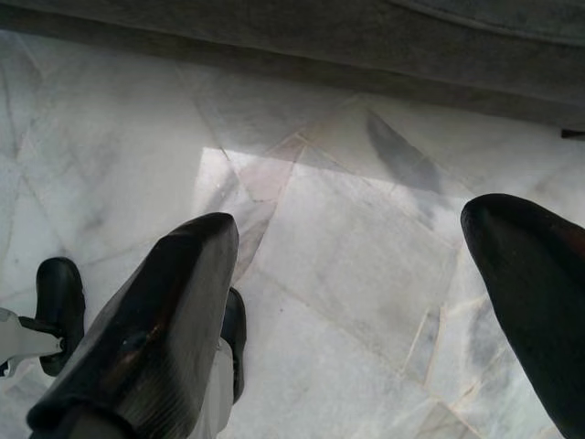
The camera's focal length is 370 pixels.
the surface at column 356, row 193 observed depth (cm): 65
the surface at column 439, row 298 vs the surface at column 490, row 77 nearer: surface at column 490, row 77
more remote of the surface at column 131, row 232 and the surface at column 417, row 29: surface at column 131, row 232
